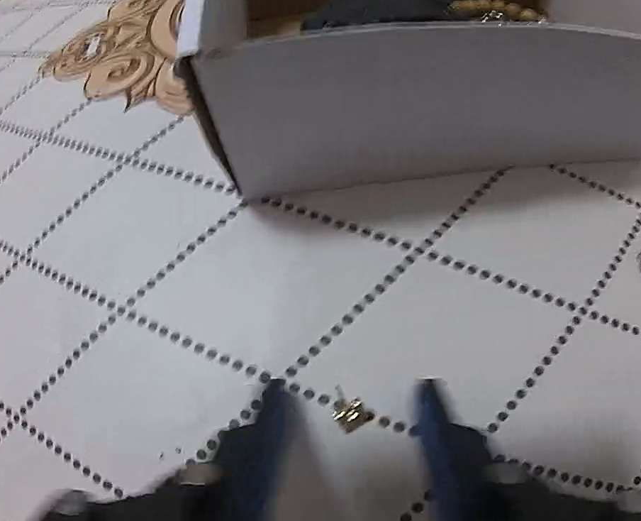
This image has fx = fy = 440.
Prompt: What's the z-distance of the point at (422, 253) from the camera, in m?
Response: 0.146

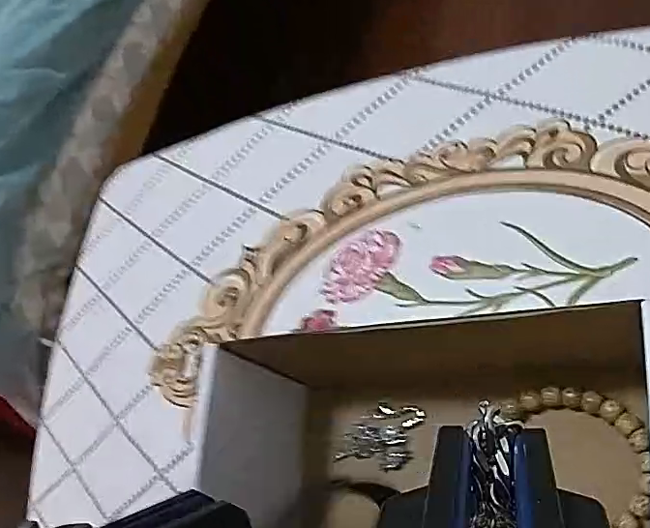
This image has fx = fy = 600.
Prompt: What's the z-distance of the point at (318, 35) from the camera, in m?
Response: 1.267

